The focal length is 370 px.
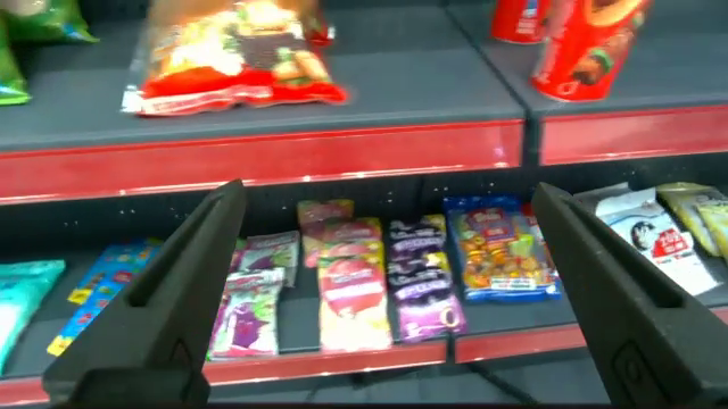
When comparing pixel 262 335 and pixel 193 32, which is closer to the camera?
pixel 193 32

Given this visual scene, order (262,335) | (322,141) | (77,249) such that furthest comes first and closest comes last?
(77,249), (262,335), (322,141)

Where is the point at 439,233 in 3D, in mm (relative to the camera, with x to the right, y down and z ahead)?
(147, 40, 725)

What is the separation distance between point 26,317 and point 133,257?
173mm

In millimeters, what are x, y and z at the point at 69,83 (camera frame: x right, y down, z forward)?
(-288, -127, 365)

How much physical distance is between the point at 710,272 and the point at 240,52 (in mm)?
874

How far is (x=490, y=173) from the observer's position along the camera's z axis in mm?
747

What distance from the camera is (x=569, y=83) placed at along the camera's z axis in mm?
309

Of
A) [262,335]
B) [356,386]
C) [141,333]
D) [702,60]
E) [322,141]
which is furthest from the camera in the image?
[356,386]

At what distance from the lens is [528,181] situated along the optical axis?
0.776 m

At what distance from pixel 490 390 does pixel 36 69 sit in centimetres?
103.1

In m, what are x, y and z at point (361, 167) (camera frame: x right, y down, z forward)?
(-0.002, -0.036, 0.304)

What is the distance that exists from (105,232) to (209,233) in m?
0.803

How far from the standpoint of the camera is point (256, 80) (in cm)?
31.1

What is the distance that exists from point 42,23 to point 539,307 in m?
0.782

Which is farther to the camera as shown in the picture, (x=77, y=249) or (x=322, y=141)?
(x=77, y=249)

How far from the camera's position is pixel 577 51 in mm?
294

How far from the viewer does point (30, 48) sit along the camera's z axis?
433 mm

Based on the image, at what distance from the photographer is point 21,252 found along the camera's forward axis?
71.3cm

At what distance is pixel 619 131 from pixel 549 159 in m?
0.061

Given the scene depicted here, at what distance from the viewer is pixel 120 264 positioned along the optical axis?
0.677 metres

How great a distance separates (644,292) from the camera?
84 millimetres
